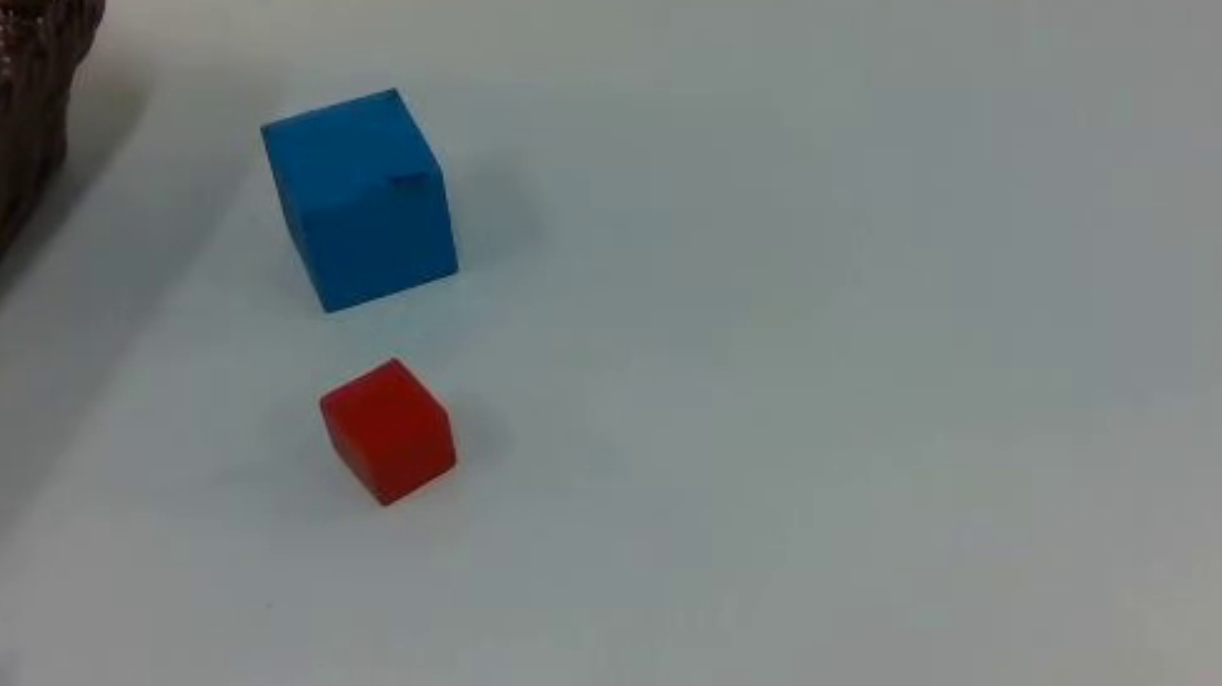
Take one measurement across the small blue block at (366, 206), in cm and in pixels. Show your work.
Real size ≈ 6.5 cm
Edge pixels: (338, 106), (390, 292)
Size in pixels = √((390 - 338)² + (292 - 106)²) = 193 px
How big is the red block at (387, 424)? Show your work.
Real size ≈ 3.8 cm
Edge pixels: (361, 377), (421, 484)
Size in pixels = √((421 - 361)² + (484 - 377)²) = 123 px
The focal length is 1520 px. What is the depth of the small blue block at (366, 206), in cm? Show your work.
Distance from the camera = focal length · real size / size in pixels = 1520 · 6.5 / 193 = 51.2 cm
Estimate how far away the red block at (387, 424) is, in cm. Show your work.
Distance from the camera = focal length · real size / size in pixels = 1520 · 3.8 / 123 = 47.0 cm
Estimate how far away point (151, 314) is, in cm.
53.4
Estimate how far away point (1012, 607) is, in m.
0.448
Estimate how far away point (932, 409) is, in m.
0.497
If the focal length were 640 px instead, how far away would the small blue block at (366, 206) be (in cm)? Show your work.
Distance from the camera = focal length · real size / size in pixels = 640 · 6.5 / 193 = 21.6 cm
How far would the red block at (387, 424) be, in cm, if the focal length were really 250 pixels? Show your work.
Distance from the camera = focal length · real size / size in pixels = 250 · 3.8 / 123 = 7.7 cm
